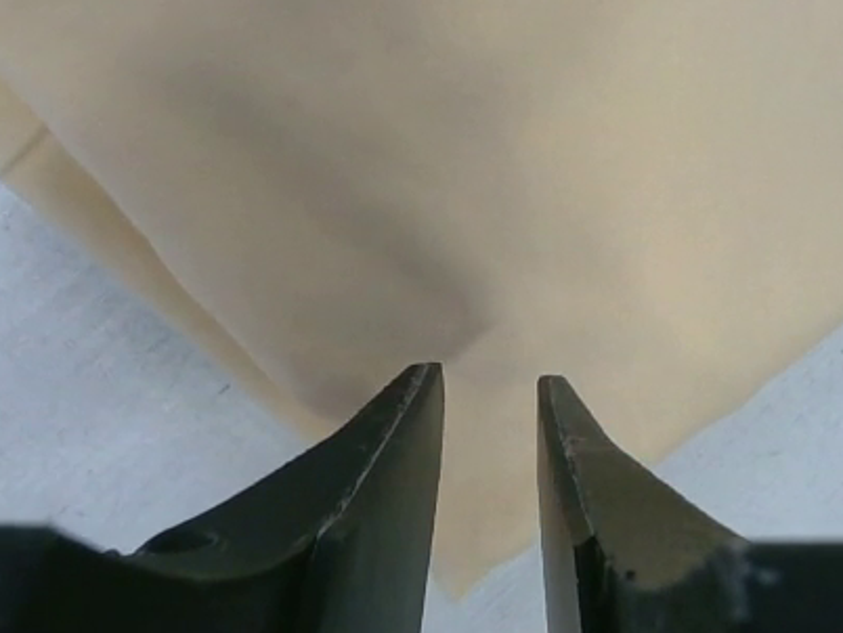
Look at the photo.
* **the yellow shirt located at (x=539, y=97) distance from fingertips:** 7 cm.
